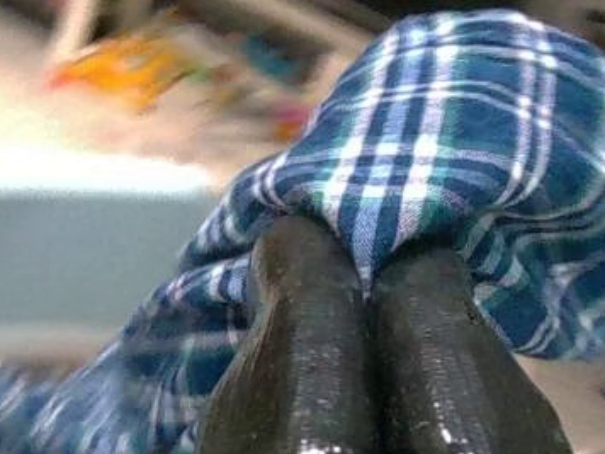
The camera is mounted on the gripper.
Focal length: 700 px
the point at (367, 369) z-depth ... 6.6 cm
the point at (332, 215)–the point at (549, 215) distance ... 4.6 cm
estimated depth of the point at (303, 192) ... 10.4 cm
direct distance the point at (393, 295)–the point at (427, 274) ... 0.5 cm
distance from camera to the point at (549, 215) ... 11.9 cm
camera-to-point at (398, 422) distance ... 6.1 cm
